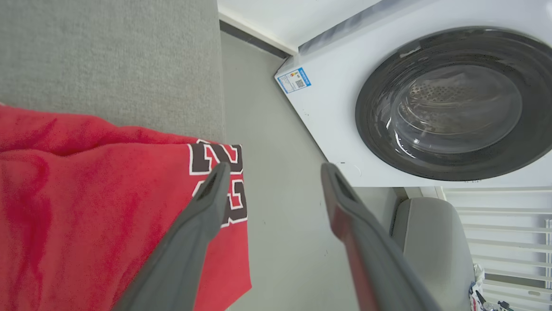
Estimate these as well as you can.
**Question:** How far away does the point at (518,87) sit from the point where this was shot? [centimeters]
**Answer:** Approximately 44.9 centimeters.

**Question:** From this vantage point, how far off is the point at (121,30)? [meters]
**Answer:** Roughly 0.165 meters.

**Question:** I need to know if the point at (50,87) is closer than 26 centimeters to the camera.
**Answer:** Yes.

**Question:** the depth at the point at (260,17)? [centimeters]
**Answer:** The depth is 64.0 centimeters.

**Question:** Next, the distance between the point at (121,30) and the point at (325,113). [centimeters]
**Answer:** That's roughly 60.9 centimeters.

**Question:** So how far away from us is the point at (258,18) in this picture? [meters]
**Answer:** Around 0.643 meters.

